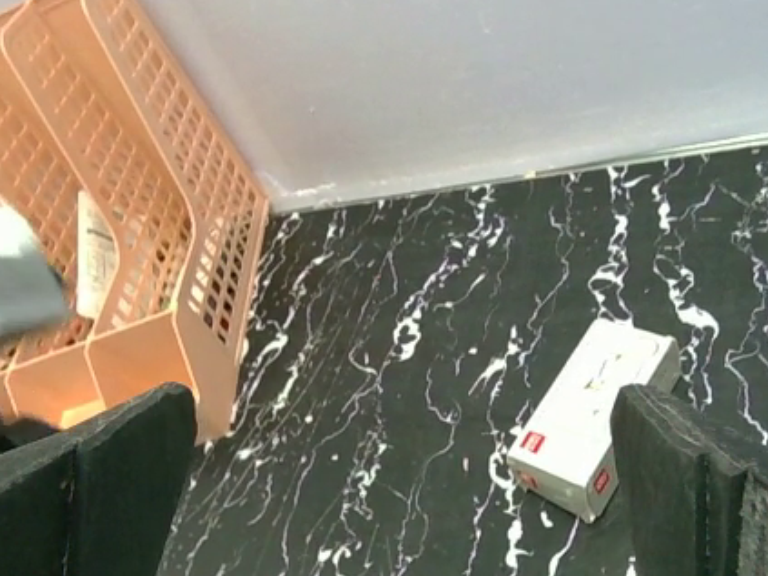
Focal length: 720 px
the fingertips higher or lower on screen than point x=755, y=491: higher
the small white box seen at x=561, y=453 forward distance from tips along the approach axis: 113mm
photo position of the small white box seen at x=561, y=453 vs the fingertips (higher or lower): lower
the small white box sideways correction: right by 78mm
